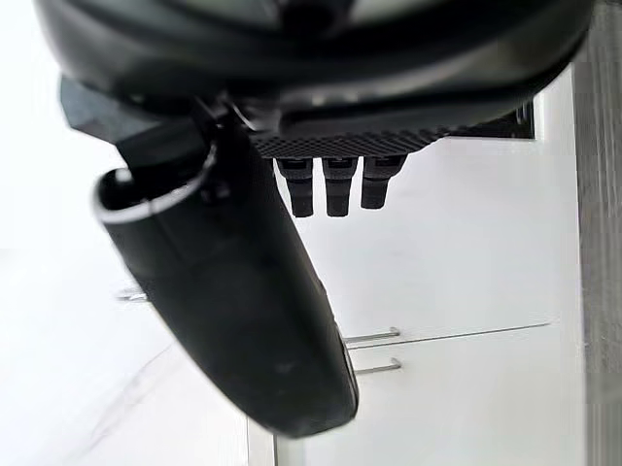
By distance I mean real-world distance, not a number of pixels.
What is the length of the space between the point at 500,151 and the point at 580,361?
1.582ft

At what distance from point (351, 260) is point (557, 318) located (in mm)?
471

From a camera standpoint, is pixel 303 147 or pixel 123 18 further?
pixel 303 147

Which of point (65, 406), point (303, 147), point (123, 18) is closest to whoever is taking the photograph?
point (123, 18)

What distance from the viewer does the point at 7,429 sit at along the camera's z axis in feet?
1.545

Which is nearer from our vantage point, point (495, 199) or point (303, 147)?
point (303, 147)

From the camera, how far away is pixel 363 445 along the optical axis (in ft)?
1.670

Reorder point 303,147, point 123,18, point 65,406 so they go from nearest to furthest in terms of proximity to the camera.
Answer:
point 123,18
point 303,147
point 65,406

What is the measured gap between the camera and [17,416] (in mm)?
476

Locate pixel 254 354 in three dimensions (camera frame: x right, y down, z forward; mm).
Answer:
(-13, 25, 63)

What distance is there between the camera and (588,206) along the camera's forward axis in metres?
0.648

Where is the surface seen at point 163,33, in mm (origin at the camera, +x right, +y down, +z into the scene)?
(-21, -29, 42)

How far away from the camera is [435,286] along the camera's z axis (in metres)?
0.560

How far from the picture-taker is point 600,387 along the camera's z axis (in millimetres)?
632

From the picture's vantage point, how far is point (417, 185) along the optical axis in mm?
563

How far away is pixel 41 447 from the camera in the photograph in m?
0.480

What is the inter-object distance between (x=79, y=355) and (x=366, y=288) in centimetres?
50.7

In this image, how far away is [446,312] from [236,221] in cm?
59.3

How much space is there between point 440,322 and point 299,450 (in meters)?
0.332

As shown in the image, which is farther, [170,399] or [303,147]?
[170,399]

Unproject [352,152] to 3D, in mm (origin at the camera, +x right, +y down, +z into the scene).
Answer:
(11, -24, 86)

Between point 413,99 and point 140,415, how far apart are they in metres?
0.652

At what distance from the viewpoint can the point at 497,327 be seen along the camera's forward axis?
58.4 cm
